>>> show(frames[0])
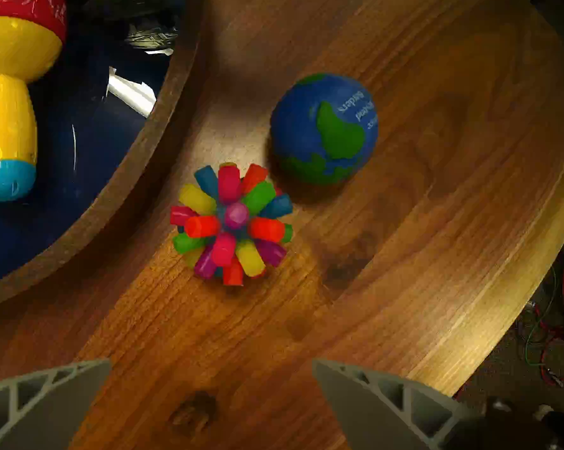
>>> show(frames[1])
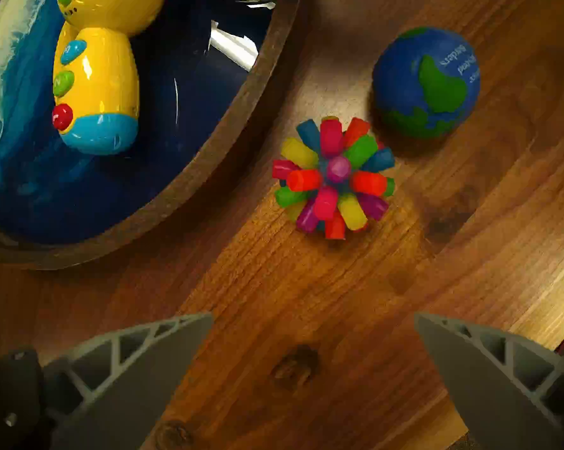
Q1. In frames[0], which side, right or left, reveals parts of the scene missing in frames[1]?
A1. right

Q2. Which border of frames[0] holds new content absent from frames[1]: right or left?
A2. right

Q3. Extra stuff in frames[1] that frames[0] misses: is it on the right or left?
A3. left

